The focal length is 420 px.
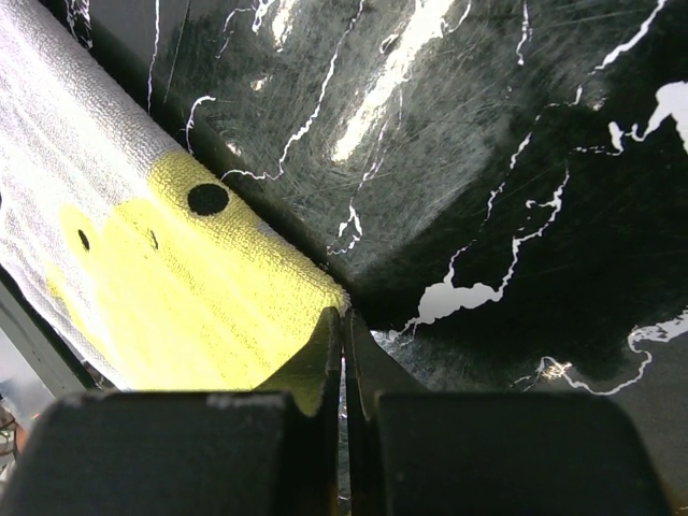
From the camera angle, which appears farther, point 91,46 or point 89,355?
point 89,355

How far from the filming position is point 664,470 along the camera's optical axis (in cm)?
10.9

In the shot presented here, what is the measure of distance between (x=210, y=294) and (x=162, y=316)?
0.06 metres

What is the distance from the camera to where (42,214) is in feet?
0.86

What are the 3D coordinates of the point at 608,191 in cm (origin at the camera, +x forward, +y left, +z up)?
(9.0, -5.6, 1.5)

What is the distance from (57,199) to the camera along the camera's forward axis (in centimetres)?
23.9

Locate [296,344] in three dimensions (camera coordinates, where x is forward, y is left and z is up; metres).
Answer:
(0.161, 0.020, -0.031)

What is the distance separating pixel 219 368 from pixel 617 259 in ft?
0.58

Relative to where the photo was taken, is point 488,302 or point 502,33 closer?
point 502,33

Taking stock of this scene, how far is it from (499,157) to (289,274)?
0.08 meters

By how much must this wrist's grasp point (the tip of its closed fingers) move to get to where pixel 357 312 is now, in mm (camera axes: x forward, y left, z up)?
(-8, -5, 3)

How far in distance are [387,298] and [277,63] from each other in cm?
8.0

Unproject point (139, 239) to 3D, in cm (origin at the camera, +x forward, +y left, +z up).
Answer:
(20.2, 10.1, 1.1)

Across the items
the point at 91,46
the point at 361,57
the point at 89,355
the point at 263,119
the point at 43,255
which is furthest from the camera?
the point at 89,355

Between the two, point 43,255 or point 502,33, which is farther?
point 43,255

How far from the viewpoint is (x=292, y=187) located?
14.3cm

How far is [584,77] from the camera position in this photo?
0.277ft

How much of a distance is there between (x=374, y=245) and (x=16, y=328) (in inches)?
20.03

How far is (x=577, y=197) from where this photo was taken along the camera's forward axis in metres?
0.09

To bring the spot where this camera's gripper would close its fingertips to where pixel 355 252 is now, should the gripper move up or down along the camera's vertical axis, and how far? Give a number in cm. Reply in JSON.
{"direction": "up", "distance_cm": 2.3}

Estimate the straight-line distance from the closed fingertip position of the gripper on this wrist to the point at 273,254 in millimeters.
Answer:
33

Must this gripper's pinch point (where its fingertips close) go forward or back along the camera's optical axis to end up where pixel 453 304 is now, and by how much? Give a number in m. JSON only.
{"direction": "back", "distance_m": 0.024}

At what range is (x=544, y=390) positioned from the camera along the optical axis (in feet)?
0.39

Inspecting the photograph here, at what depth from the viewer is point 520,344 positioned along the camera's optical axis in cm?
11.8

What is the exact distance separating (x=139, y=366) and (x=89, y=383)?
16.3 centimetres

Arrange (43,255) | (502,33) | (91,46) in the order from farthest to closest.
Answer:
(43,255) → (91,46) → (502,33)

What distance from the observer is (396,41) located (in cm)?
10.3
